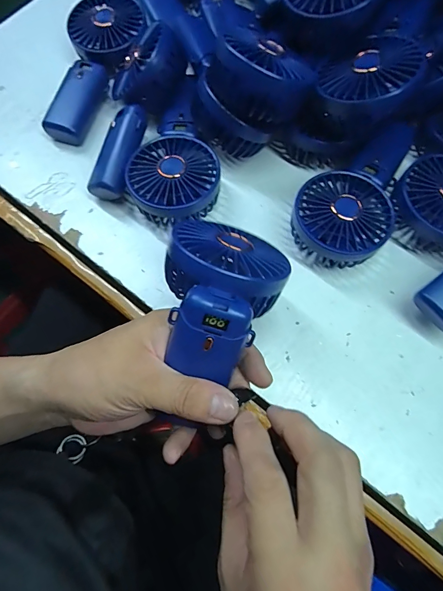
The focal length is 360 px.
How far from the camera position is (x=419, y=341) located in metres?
0.321

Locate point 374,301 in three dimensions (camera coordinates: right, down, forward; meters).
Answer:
(0.141, 0.005, 0.333)

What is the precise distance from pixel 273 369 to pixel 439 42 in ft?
1.094

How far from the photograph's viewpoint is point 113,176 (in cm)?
33.9

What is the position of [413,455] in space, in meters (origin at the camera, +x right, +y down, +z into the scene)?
(0.153, 0.128, 0.289)

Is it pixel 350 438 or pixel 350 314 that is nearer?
pixel 350 438

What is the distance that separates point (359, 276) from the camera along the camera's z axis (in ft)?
1.122

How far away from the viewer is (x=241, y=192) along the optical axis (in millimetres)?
372

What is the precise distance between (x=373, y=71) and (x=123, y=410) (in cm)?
31.7

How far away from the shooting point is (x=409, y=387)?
307 mm

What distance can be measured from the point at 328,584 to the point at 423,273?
0.281 metres

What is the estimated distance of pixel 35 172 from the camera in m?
0.387

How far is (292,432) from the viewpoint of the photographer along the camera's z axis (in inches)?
7.35

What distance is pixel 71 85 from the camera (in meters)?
0.385

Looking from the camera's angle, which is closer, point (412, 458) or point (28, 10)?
point (412, 458)

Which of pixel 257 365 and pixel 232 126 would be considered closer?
pixel 257 365

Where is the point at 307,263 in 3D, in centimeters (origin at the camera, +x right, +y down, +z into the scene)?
(8.3, -3.1, 34.7)

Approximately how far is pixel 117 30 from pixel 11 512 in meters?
0.493

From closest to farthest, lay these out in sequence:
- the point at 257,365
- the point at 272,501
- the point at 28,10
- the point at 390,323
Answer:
the point at 272,501 → the point at 257,365 → the point at 390,323 → the point at 28,10

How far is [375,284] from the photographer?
0.339m

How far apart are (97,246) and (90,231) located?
0.021 meters

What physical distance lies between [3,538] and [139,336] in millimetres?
220

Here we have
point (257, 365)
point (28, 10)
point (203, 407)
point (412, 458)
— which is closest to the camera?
point (203, 407)
